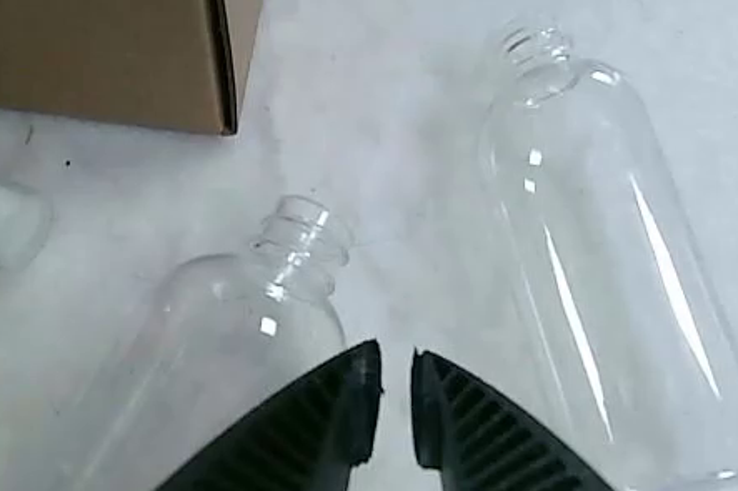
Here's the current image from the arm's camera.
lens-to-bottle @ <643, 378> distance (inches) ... 7.3
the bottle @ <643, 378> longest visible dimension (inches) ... 5.2
